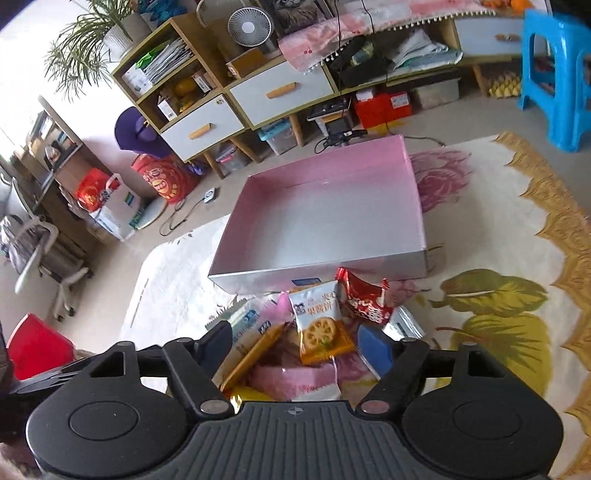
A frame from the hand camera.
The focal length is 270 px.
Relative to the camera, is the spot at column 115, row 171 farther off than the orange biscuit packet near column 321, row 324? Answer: Yes
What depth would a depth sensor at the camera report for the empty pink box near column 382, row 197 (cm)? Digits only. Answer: 34
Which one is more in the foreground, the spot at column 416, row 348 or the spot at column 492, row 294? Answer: spot at column 416, row 348
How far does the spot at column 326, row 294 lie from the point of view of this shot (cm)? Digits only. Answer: 25
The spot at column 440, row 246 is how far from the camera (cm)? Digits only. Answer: 26
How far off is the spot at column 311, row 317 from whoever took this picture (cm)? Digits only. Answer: 24
